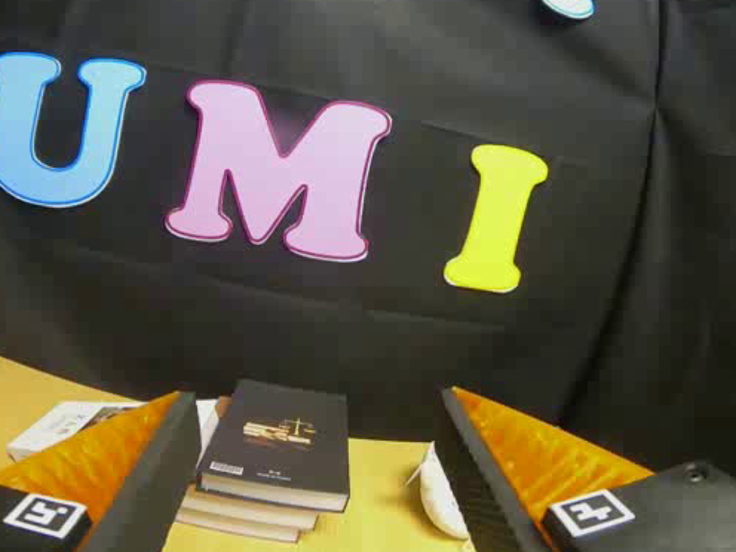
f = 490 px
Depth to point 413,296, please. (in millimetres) Around 871 millimetres.
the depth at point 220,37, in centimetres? About 70.2 centimetres.
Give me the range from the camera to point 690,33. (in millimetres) About 779 millimetres.
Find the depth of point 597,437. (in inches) That's 37.7 inches.
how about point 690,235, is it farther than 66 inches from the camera No.
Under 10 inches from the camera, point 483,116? No.
